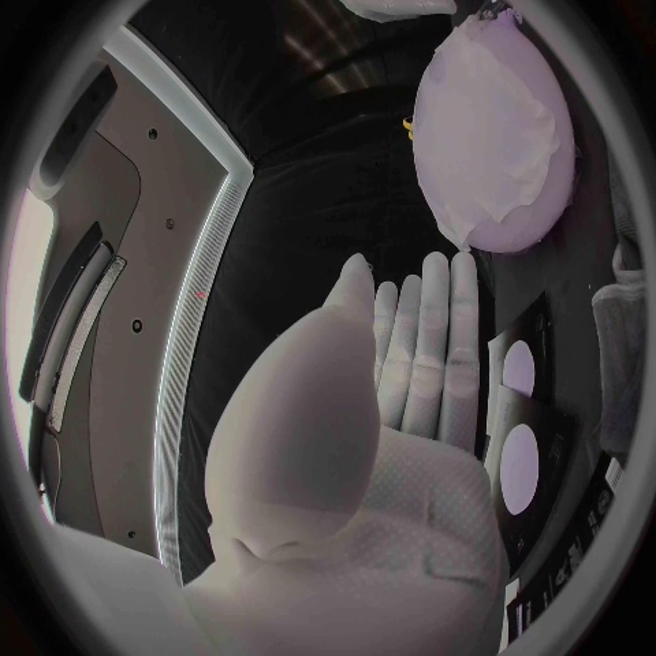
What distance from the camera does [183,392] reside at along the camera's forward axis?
960mm

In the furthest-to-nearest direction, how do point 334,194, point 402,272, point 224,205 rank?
point 224,205, point 334,194, point 402,272

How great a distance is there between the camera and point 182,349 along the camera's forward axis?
38.67 inches

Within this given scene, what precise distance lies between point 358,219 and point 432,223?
32.3cm

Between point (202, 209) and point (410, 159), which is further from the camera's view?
point (202, 209)

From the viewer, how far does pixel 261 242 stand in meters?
1.033

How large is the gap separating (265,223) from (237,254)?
10.40 inches

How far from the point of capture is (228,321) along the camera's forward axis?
3.165 ft

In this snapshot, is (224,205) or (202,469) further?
(224,205)

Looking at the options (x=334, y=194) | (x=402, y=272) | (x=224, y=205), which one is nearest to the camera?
(x=402, y=272)

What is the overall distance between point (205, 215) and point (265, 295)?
83.7cm

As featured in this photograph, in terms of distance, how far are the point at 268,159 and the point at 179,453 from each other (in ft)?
6.104

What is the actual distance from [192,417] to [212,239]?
3.290ft

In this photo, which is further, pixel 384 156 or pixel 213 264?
pixel 213 264

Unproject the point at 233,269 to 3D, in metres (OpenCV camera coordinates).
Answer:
(-0.650, -0.313, 1.096)

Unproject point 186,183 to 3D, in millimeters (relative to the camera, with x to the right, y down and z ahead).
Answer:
(-983, -789, 876)

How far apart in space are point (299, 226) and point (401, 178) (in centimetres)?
55.2

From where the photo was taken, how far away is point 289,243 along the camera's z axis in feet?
3.030

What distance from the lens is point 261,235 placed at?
1058mm

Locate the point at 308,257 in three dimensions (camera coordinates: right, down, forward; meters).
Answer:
(-0.111, -0.270, 0.842)

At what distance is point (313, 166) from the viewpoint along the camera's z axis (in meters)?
1.026

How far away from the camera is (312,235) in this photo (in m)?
0.871

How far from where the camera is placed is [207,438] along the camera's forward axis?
31.20 inches
